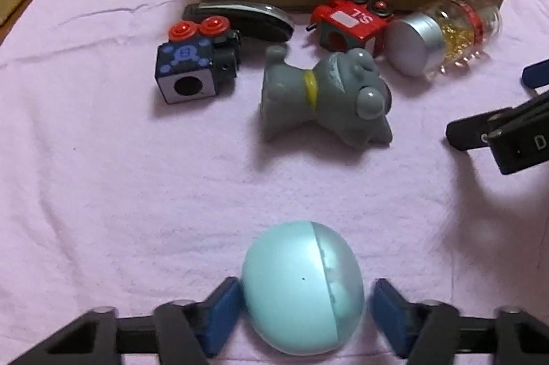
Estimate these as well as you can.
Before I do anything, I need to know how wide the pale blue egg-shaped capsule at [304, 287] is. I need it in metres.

0.048 metres

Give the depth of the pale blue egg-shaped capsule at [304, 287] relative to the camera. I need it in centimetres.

Its depth is about 13.7 centimetres.

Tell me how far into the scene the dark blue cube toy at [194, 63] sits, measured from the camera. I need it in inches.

Approximately 7.5 inches.

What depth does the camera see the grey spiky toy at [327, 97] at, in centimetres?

Around 17.5 centimetres.

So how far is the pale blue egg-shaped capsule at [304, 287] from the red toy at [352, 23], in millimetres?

roughly 167 millimetres

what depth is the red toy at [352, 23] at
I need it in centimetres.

About 21.4 centimetres from the camera.

